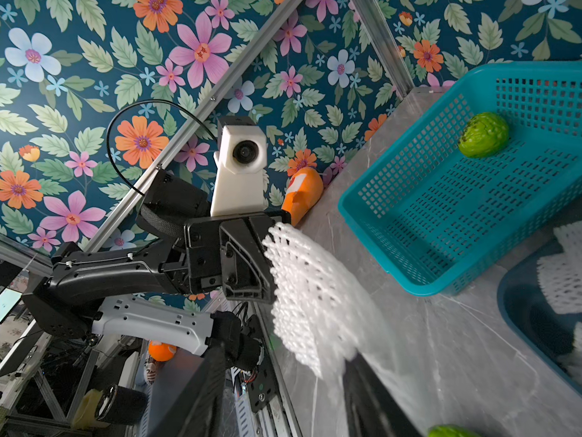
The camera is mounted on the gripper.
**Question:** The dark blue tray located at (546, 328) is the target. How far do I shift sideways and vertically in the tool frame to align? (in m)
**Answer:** 0.315 right and 0.152 down

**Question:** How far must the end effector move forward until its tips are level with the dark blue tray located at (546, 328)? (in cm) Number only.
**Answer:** 14.8

